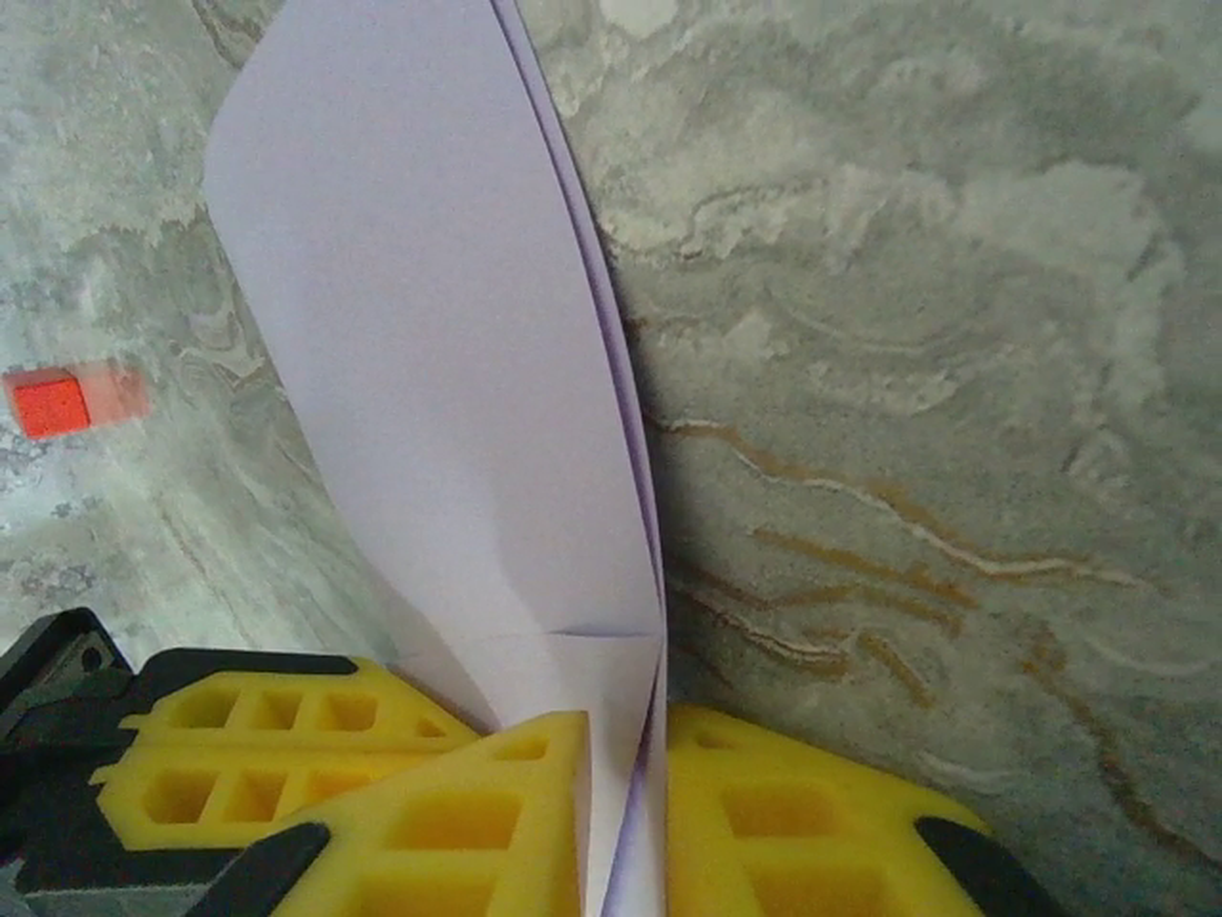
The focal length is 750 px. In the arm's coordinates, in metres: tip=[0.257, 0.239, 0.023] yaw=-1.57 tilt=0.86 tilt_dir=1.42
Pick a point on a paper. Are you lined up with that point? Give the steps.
Paper: pixel (401, 220)
Going straight down, the gripper lands at: (654, 721)
Error right in the image ~ -0.049 m
Error up in the image ~ 0.062 m
Image right, in the arm's axes = (cos(yaw), sin(yaw)) = (cos(-1.57), sin(-1.57)) = (0.001, -1.000)
Image up, in the arm's axes = (-sin(yaw), cos(yaw)) = (1.000, 0.001)
Move = error right * image right + error up * image up = -0.049 * (0.001, -1.000) + 0.062 * (1.000, 0.001) = (0.062, 0.049) m
Target = tip + move = (0.257, 0.239) + (0.062, 0.049) = (0.319, 0.288) m
Distance to move = sqrt(0.062**2 + 0.049**2) = 0.079 m
Lined up (within 0.02 m)? 0.079 >= 0.02, so no
